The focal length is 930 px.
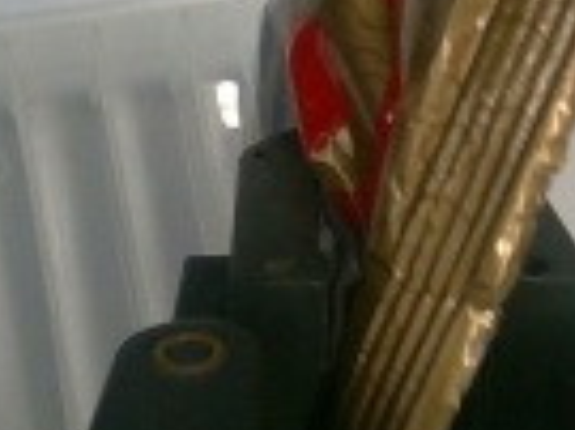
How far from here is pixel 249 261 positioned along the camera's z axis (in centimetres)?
8.4

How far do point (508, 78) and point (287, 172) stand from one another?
32 mm

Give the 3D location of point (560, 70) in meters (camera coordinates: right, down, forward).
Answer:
(0.021, -0.011, 0.070)

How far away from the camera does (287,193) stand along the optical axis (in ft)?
0.309

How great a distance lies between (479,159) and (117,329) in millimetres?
227

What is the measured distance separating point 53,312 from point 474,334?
227 mm

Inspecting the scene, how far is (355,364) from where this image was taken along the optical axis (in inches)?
3.13

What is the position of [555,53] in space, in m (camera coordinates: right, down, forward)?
(0.021, -0.012, 0.070)

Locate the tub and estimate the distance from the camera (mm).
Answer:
(10, 197), 287 mm

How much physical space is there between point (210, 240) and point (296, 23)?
0.672 ft

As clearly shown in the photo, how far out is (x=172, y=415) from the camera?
0.068m

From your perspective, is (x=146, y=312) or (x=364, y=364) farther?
(x=146, y=312)

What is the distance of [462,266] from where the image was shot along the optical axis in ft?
0.244

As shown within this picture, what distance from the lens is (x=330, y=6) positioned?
90mm

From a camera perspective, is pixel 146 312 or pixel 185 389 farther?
pixel 146 312

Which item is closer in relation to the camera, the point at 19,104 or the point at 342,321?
the point at 342,321

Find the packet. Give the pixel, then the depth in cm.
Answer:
[470, 108], 7.3 cm

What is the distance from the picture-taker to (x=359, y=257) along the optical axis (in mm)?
82

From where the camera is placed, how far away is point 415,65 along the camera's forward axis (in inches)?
3.00
